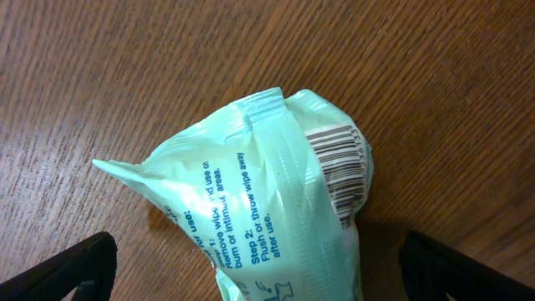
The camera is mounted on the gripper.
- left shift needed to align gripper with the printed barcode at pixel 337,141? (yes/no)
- No.
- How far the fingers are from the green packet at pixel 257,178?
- 0.043 m.
